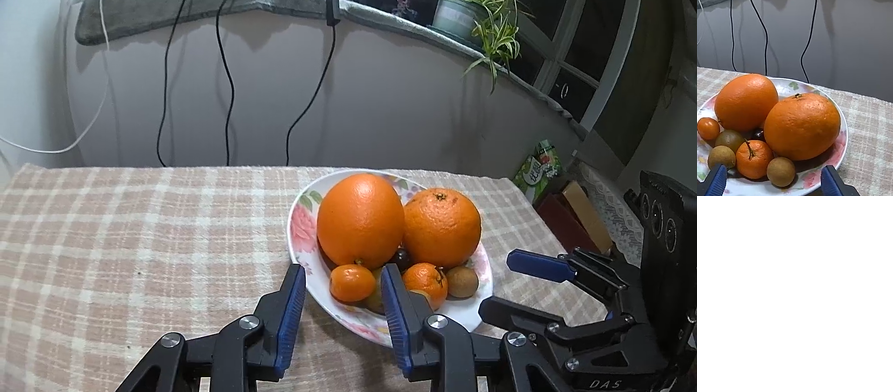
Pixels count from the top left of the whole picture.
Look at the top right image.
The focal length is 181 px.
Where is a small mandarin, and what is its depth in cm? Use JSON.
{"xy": [754, 159], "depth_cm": 15.8}
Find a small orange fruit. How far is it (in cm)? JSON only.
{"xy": [708, 128], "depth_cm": 18.2}
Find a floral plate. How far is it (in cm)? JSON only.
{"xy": [741, 194], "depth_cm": 14.0}
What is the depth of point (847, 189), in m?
0.085
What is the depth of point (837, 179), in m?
0.095
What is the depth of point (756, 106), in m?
0.185
